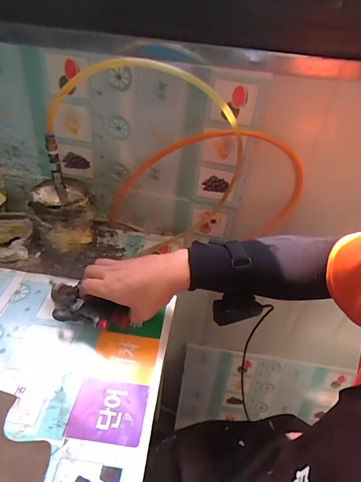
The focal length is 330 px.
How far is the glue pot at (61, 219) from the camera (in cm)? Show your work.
Edge pixels: (63, 177), (62, 253)
True size ≈ 12.6 cm
Size in the image = sqrt((63 - 62)^2 + (253 - 177)^2) = 76 px
Depth = focal length * true size / size in the image = 330 * 12.6 / 76 = 54.7 cm
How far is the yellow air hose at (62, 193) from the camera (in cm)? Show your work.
Edge pixels: (142, 58), (142, 255)
True size ≈ 31.3 cm
Size in the image = 255 - 58 = 197 px
Depth = focal length * true size / size in the image = 330 * 31.3 / 197 = 52.4 cm
